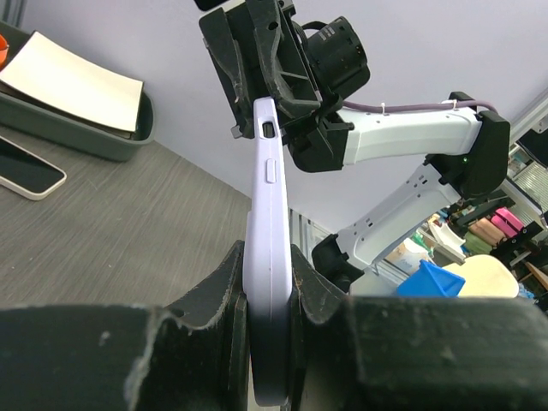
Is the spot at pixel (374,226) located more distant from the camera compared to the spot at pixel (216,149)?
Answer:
no
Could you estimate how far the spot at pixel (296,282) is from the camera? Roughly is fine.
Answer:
approximately 10 cm
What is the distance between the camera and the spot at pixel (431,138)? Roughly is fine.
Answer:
approximately 42 cm
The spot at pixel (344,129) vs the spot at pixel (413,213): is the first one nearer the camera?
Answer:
yes
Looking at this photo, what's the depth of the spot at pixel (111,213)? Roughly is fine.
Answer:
approximately 53 cm
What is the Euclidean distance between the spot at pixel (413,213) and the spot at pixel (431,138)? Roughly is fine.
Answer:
approximately 13 cm
